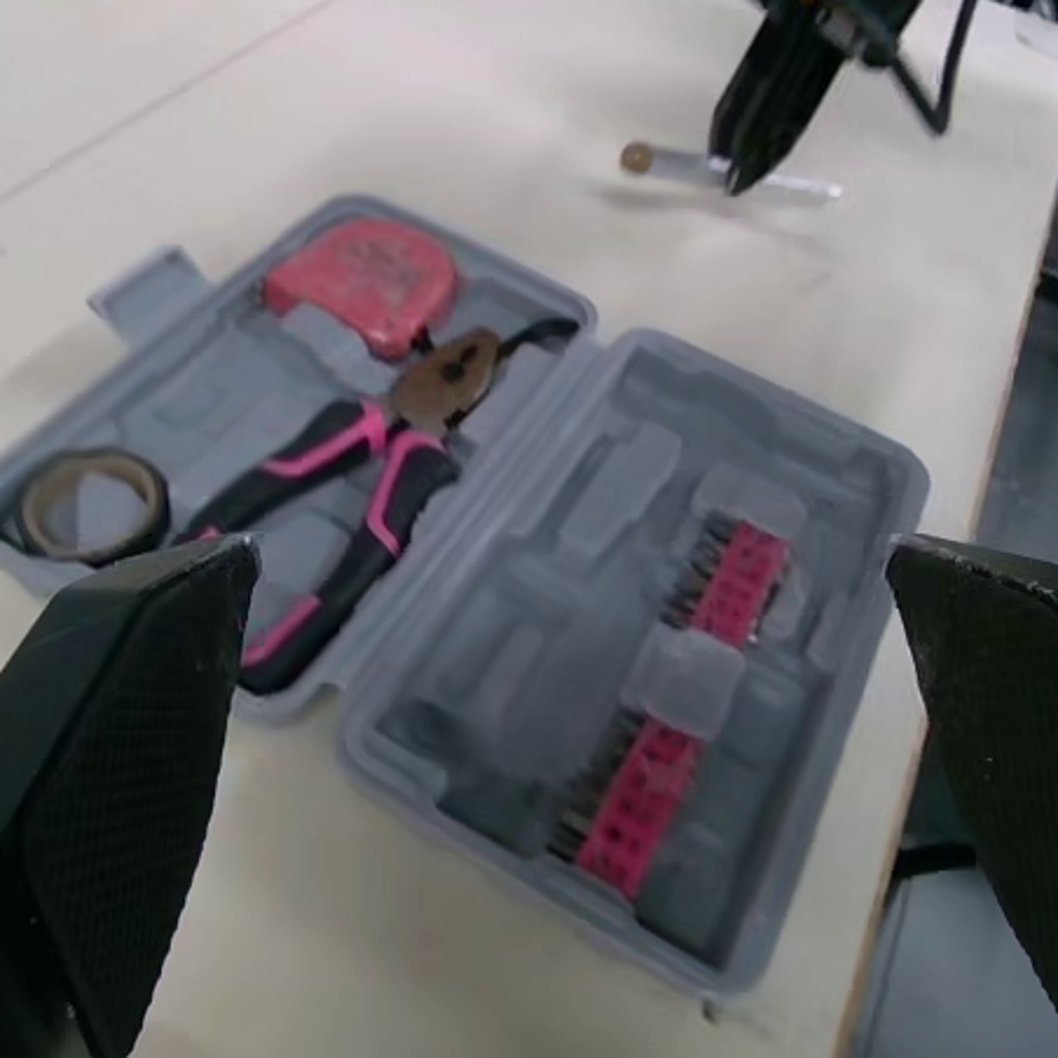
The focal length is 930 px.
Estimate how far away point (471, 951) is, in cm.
22.1
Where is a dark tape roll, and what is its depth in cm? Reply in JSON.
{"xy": [55, 483], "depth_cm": 27.7}
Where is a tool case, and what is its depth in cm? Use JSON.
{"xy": [485, 665], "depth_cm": 26.2}
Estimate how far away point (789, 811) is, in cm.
24.3
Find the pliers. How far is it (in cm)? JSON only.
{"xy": [399, 427], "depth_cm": 30.5}
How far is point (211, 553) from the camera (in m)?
0.091
